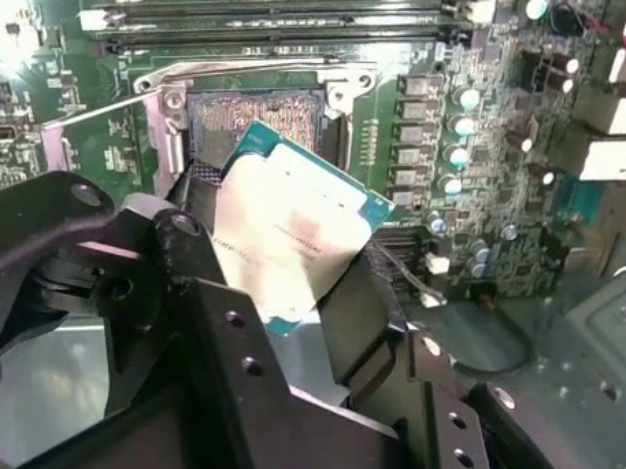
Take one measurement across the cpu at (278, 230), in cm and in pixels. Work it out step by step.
Physical size ≈ 4.3 cm
Endpoints: (216, 190), (343, 272)
Size in the image = √((343 - 216)² + (272 - 190)²) = 151 px
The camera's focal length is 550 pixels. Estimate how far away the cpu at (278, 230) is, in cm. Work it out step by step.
Depth = focal length · physical size / size in the image = 550 · 4.3 / 151 = 15.7 cm
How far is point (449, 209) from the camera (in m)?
0.268
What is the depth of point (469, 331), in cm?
27.7
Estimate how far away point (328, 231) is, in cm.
14.8
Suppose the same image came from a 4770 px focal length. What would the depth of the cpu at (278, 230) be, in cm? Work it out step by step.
Depth = focal length · physical size / size in the image = 4770 · 4.3 / 151 = 135.8 cm
